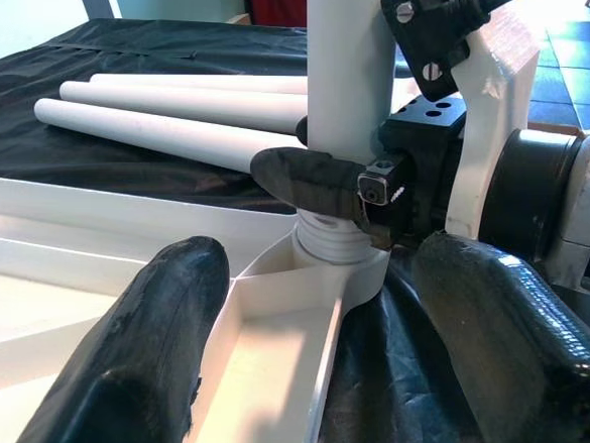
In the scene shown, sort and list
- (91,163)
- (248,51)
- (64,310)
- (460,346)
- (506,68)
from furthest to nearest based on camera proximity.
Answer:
(248,51) → (91,163) → (64,310) → (506,68) → (460,346)

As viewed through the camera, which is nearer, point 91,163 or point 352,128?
point 352,128

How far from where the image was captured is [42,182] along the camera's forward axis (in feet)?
1.121

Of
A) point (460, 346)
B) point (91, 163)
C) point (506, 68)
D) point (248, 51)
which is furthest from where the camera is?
point (248, 51)

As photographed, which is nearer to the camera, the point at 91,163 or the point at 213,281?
the point at 213,281

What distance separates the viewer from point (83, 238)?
0.288 meters

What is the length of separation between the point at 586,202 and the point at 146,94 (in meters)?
0.427

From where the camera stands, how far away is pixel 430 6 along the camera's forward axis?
0.126 m

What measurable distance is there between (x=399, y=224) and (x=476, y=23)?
7.7 cm

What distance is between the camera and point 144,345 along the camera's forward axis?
60 millimetres

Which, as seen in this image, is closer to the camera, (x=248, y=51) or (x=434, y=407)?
(x=434, y=407)

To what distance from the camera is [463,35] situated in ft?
0.406

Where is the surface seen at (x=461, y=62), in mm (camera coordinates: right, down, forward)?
(53, -51, 131)

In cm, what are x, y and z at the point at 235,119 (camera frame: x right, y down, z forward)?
(-6.1, -10.5, 41.9)

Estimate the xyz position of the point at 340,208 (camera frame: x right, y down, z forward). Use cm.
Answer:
(2.1, -0.6, 18.5)

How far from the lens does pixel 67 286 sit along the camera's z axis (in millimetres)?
242

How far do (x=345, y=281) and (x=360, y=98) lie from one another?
94 mm

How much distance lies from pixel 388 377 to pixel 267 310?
0.228 feet

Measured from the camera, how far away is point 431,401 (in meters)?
0.189

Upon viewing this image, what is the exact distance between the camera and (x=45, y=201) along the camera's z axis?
29.3 centimetres

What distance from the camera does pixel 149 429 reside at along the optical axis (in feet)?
0.195

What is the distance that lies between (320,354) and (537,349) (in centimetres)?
14.7

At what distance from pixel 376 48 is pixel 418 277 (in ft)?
0.350
